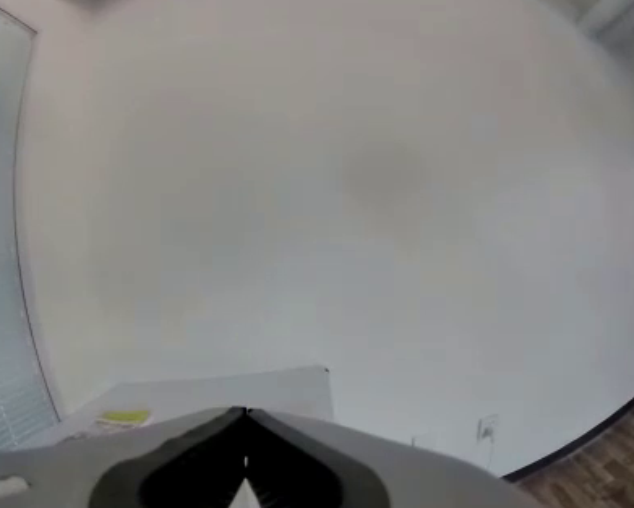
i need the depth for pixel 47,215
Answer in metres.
0.469 metres
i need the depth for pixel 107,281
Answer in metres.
0.615 metres
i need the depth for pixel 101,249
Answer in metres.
0.618 metres
